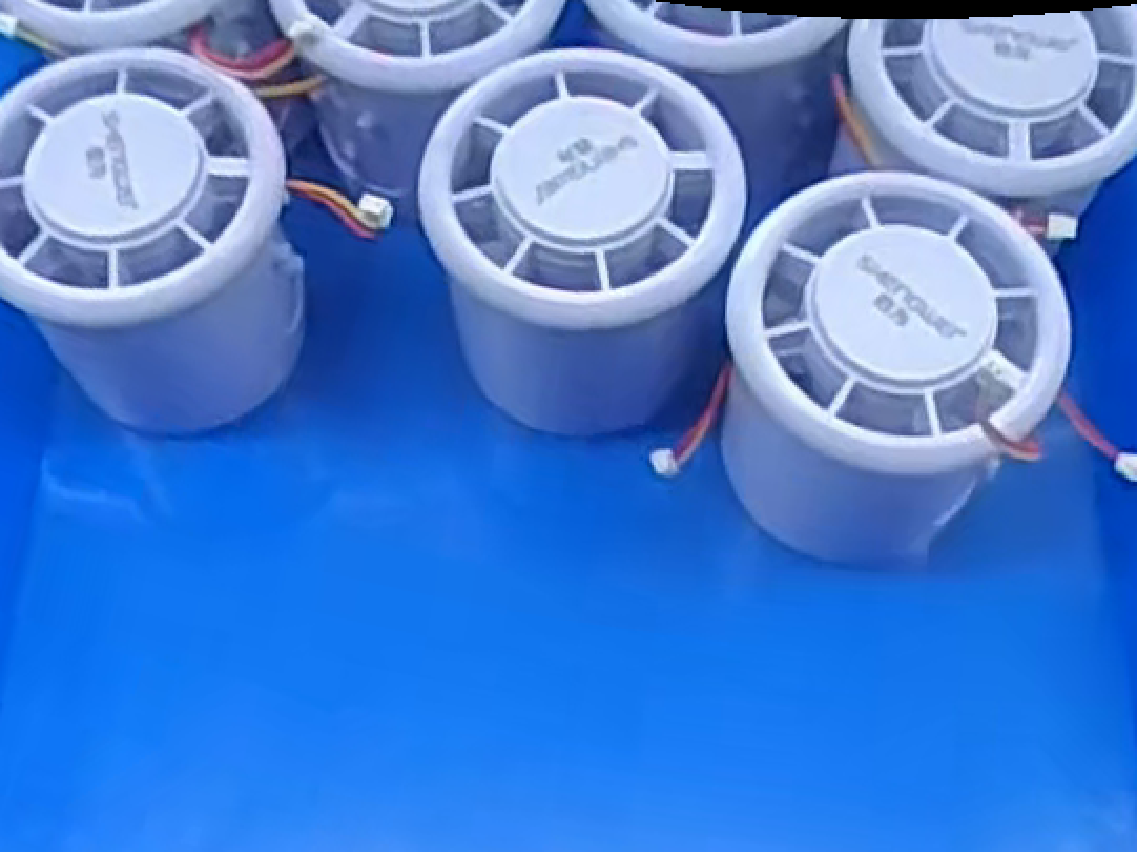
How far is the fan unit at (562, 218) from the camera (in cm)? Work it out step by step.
Opposite edges: (580, 49), (580, 435)
Physical size ≈ 7.4 cm
Apparent size = 435 - 49 = 386 px
Focal length ≈ 1520 px
Distance = focal length * physical size / apparent size = 1520 * 7.4 / 386 = 29.1 cm
